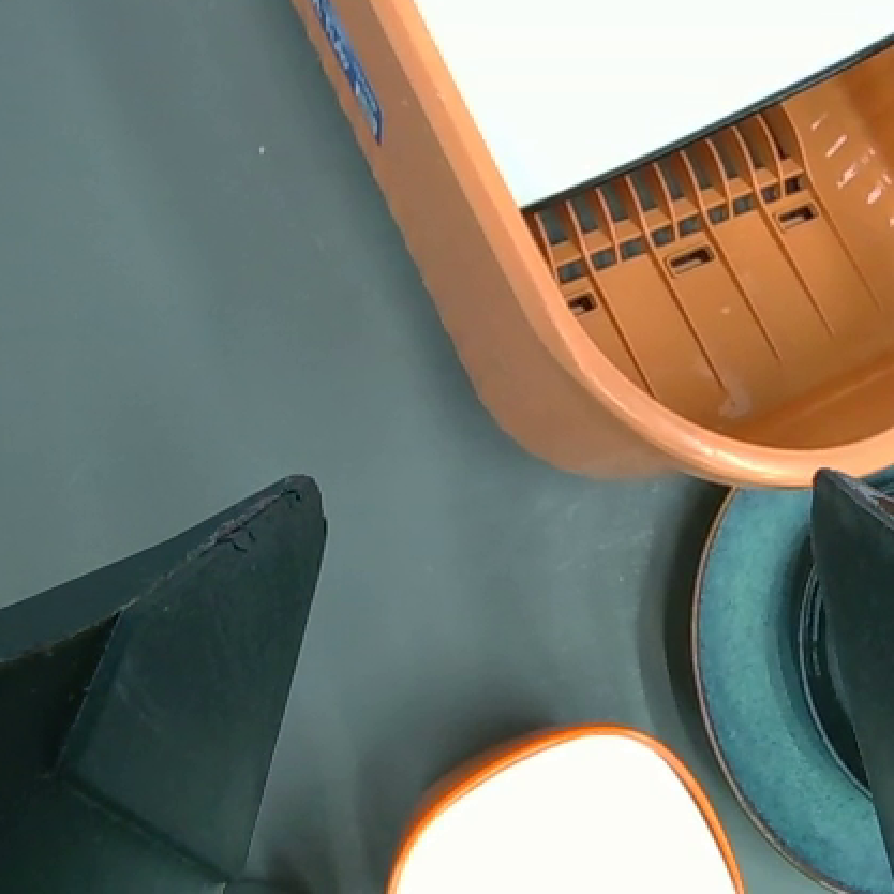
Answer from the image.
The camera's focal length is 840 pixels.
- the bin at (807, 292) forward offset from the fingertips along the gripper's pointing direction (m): 0.207
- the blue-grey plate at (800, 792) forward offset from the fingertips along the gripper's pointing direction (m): 0.012
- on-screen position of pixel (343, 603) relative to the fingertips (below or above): below
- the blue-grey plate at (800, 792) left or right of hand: right
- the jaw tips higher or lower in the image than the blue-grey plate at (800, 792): higher
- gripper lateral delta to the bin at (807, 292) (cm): right by 11.4
